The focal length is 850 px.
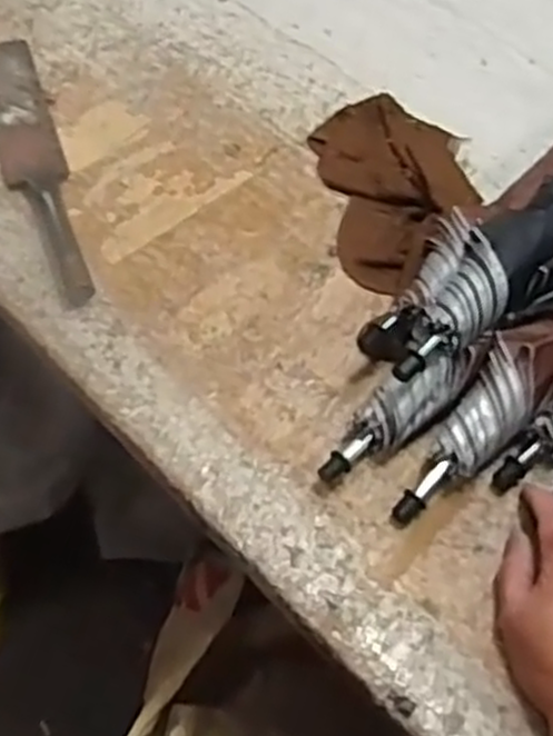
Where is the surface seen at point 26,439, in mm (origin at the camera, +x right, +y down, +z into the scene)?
(-276, 78, 943)

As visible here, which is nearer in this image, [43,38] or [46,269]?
[46,269]

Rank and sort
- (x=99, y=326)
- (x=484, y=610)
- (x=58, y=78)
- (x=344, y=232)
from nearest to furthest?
(x=484, y=610), (x=99, y=326), (x=344, y=232), (x=58, y=78)

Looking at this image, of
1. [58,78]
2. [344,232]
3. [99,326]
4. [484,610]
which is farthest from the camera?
[58,78]

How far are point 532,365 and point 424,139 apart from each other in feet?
0.848

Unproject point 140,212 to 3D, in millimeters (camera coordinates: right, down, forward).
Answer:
(-107, -122, 662)

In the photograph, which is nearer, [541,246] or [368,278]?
[541,246]

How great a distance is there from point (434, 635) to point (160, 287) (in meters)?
0.302

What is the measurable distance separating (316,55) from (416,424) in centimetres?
40.7

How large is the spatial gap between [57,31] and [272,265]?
1.103ft

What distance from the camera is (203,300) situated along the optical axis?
24.42 inches

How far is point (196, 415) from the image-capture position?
0.565 meters

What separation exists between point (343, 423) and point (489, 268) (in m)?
0.139

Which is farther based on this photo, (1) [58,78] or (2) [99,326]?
(1) [58,78]

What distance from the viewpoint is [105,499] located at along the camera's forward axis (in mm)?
1127

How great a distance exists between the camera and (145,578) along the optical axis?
3.806ft

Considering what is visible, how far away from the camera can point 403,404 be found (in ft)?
1.792

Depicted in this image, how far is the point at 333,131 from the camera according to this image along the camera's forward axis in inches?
28.04

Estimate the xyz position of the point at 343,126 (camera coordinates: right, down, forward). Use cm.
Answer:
(5.7, -20.6, 71.4)

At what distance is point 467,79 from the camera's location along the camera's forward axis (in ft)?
2.583

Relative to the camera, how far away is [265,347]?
601mm

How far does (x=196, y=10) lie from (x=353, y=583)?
0.574 meters

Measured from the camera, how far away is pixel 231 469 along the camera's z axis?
0.546m
